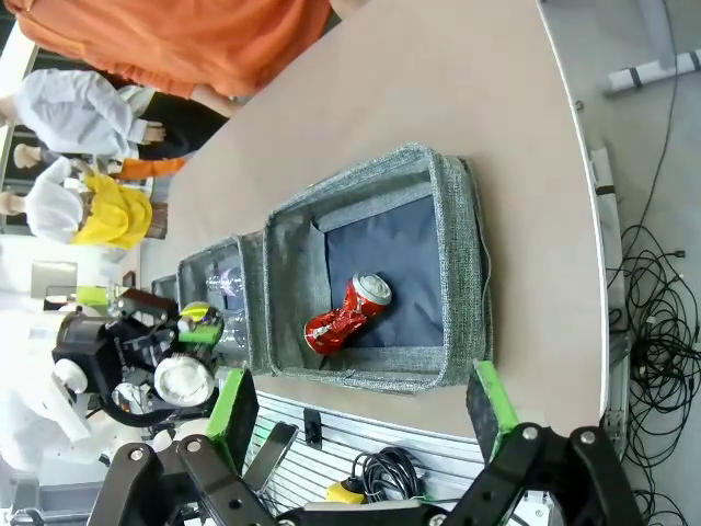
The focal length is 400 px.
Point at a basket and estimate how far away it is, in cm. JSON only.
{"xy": [466, 275], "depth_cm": 33.3}
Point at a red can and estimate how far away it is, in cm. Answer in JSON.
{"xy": [348, 313], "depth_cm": 46.5}
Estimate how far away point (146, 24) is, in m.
0.54
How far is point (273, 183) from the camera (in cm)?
69.1
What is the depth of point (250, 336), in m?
0.56
